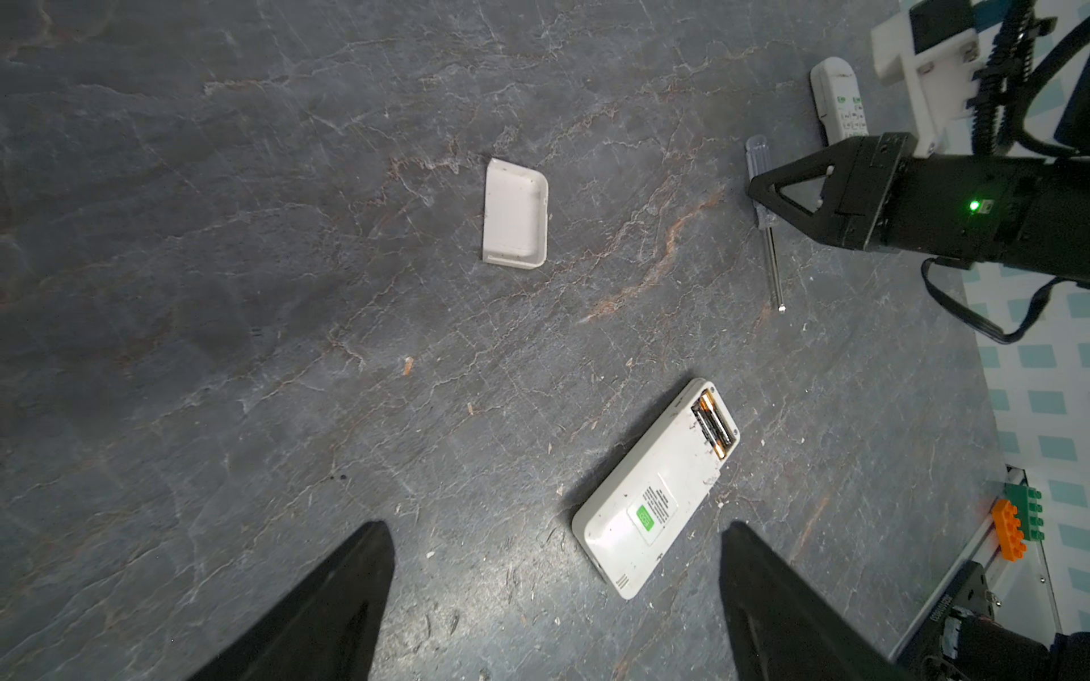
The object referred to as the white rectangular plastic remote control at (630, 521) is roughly 5.4in long.
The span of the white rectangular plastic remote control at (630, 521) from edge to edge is 2.3in.
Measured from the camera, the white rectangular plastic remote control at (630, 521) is 8.9in away.
